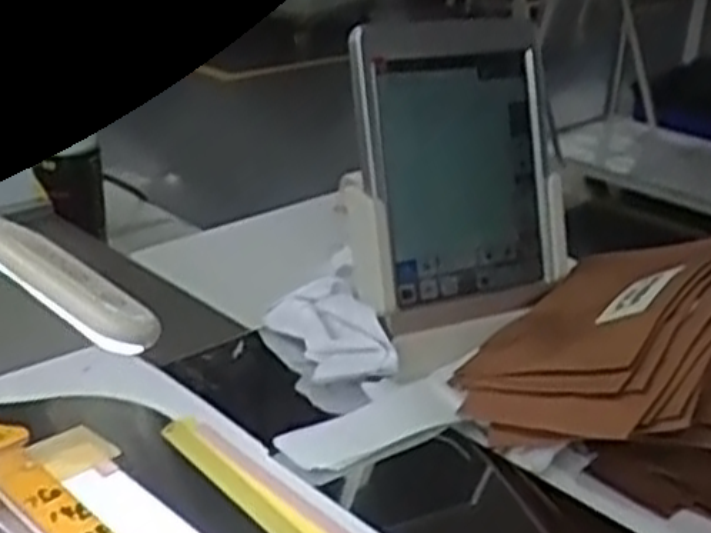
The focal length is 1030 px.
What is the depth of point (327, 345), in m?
0.701
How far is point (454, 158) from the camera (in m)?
0.709
